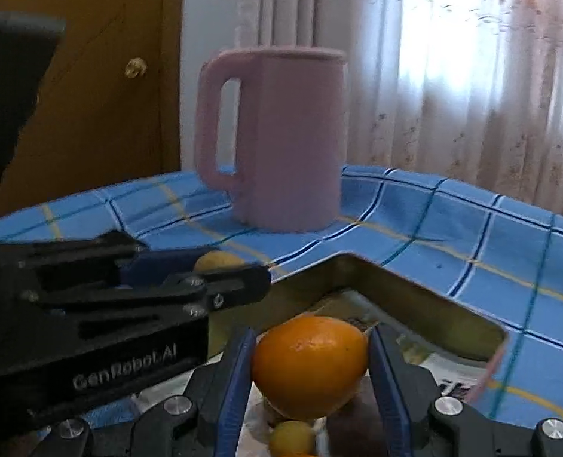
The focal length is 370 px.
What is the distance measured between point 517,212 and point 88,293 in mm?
428

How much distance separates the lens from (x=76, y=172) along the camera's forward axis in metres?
0.953

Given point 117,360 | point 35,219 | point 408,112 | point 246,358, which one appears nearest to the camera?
point 117,360

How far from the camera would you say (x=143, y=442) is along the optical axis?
64 millimetres

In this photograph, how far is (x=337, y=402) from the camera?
0.105m

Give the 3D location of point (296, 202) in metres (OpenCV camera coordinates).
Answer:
(0.017, -0.030, 0.425)

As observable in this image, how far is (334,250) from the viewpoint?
384 mm

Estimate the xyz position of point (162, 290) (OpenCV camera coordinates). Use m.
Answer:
(-0.041, 0.021, 0.120)

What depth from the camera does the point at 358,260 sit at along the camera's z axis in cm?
28.4

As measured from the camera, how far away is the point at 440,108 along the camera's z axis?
112.9 centimetres

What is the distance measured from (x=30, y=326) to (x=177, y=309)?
4.5 centimetres

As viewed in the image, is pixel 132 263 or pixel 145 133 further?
pixel 145 133

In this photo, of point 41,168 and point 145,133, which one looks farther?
point 145,133

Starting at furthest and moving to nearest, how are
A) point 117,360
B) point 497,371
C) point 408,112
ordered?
point 408,112 > point 497,371 > point 117,360

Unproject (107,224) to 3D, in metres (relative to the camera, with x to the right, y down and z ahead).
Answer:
(-0.208, -0.006, 0.403)

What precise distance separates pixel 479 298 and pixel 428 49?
1.013 m

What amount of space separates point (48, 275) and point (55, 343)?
0.072m

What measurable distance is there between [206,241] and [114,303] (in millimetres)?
296

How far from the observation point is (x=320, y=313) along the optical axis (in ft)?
0.928

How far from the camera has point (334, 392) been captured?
0.103 meters

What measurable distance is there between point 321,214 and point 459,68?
0.999m

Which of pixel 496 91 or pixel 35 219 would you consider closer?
pixel 35 219

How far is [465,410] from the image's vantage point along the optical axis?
0.225 feet
